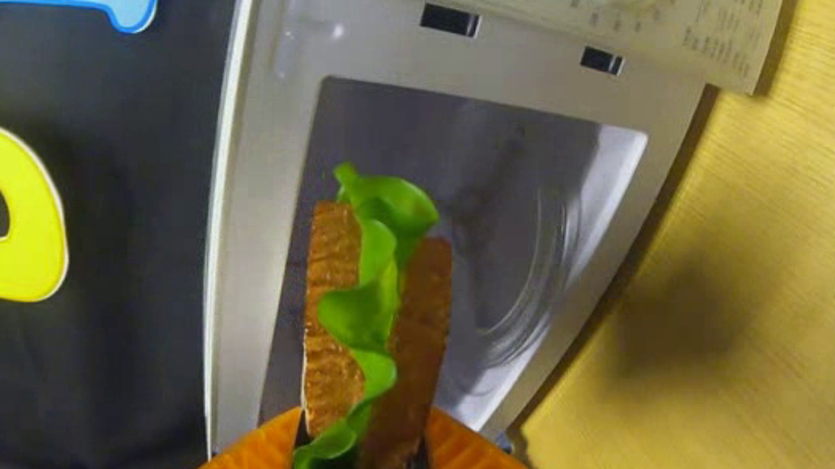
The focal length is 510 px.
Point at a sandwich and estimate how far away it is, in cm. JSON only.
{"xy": [374, 336], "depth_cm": 10.8}
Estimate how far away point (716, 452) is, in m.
0.197
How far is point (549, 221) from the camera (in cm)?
30.7
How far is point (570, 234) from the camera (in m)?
0.290
